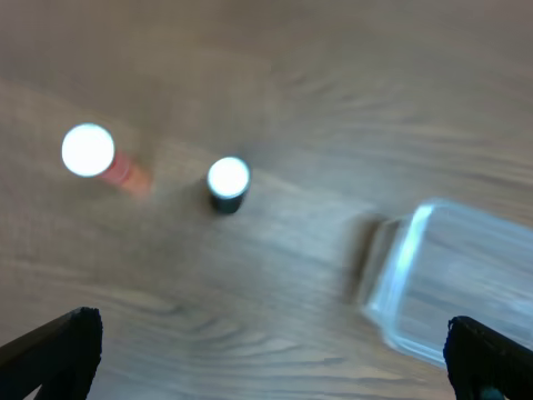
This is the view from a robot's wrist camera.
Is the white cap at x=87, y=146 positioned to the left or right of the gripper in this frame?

left

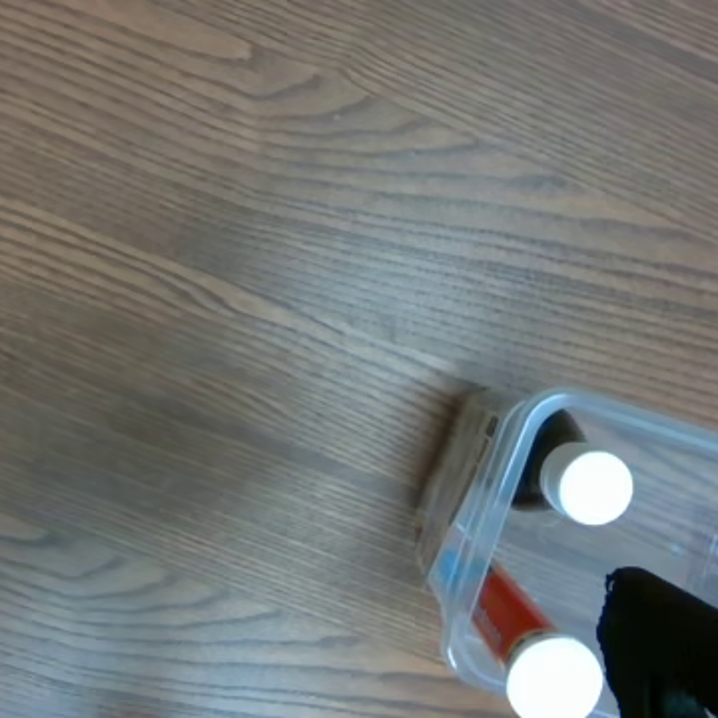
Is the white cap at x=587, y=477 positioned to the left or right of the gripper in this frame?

right

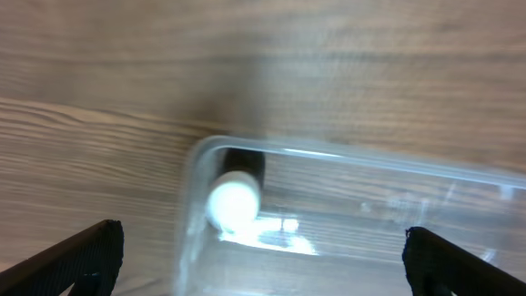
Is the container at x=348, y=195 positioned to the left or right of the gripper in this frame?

right

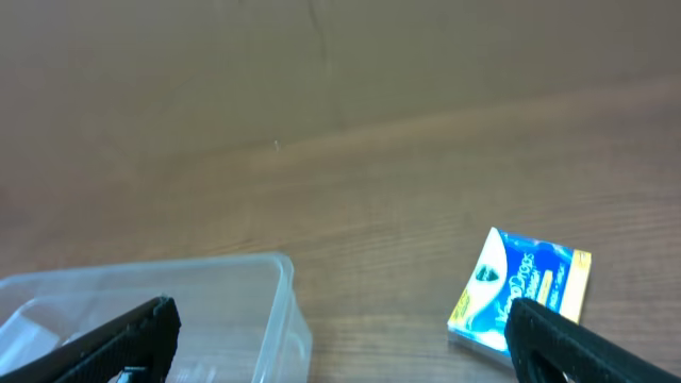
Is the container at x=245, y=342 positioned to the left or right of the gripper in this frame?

left

